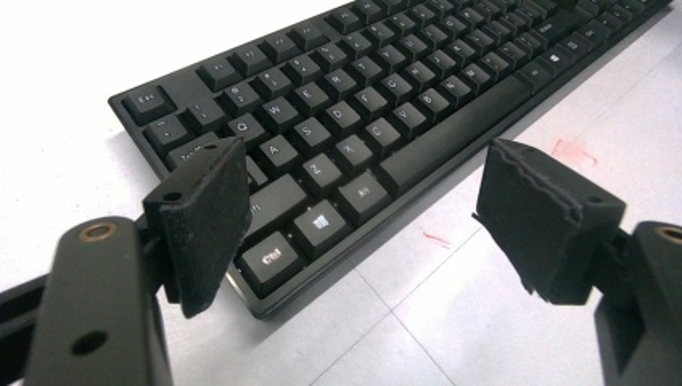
Input: What depth would a depth sensor at the camera report for the surface at (645, 291) in centimeters?
Output: 6.0 centimetres
Input: Of the surface at (180, 74) and the surface at (364, 208), which one is farther from the camera?
Output: The surface at (180, 74)
Input: How far from the surface at (184, 336) is the surface at (364, 208) in centimeters?
Output: 8.5 centimetres
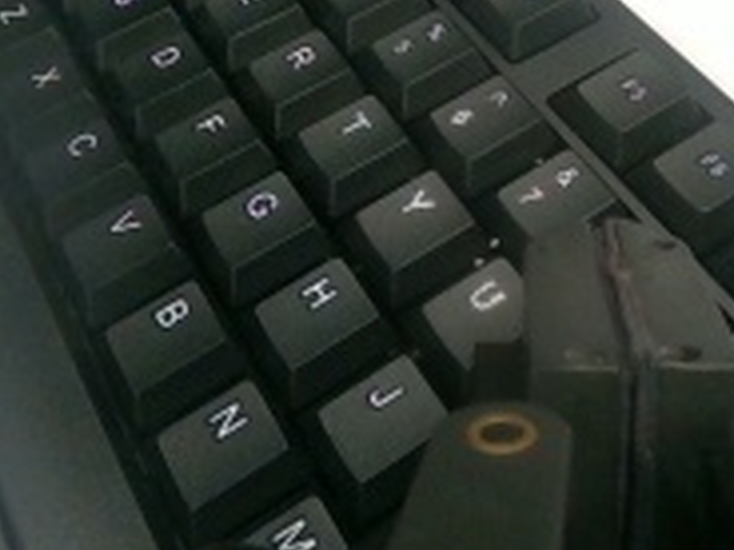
Input: What depth would a depth sensor at the camera report for the surface at (53, 388) in centimeters?
Output: 12.9 centimetres
Input: How far from the surface at (289, 352) is the surface at (512, 324) in centimeters?
Output: 3.1 centimetres
